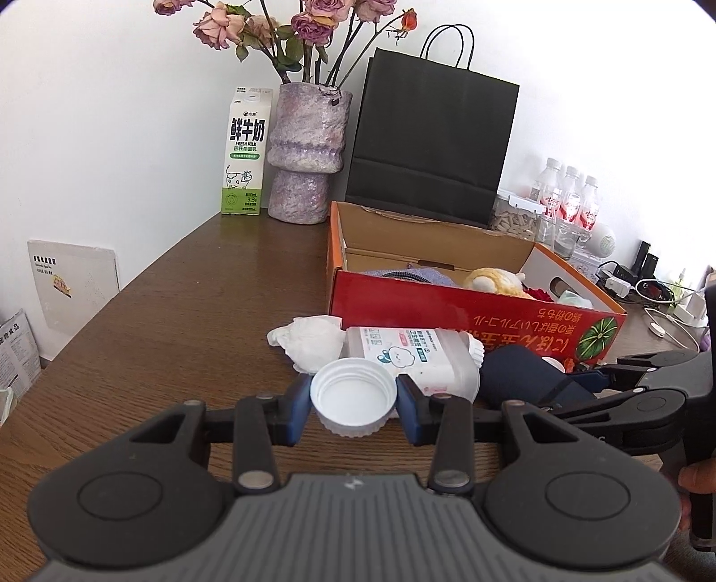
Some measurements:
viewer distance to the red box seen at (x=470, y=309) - 26.1 centimetres
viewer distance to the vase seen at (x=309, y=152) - 49.8 centimetres
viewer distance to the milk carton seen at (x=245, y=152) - 52.0 centimetres
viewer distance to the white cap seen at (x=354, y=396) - 13.4 centimetres
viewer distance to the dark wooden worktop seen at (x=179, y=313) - 28.2 centimetres
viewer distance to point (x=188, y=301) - 30.4 centimetres
